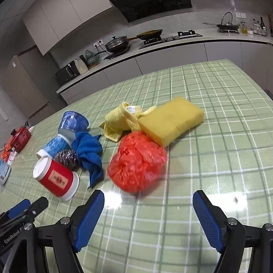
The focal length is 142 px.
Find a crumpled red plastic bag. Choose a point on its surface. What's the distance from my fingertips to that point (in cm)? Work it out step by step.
Where the fingertips would meet: pixel (149, 193), depth ≈ 12.9 cm
Crumpled red plastic bag: pixel (138, 160), depth ≈ 17.8 cm
Ahead = object depth - fingertip depth = 17.8 - 12.9 = 4.9 cm
Right of the fingertips ≈ -1.3 cm
Down from the fingertips ≈ -2.9 cm
Straight-line distance = √(ahead² + right² + down²) = √(4.9² + (-1.3)² + (-2.9)²) = 5.8 cm
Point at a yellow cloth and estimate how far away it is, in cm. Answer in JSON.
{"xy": [118, 119], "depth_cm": 25.2}
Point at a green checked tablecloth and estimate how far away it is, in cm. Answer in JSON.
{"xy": [227, 138], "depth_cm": 20.3}
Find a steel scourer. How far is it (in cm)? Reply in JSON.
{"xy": [66, 158], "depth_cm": 26.3}
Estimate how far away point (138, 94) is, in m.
0.391
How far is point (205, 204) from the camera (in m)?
0.091
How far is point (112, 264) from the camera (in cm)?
14.6
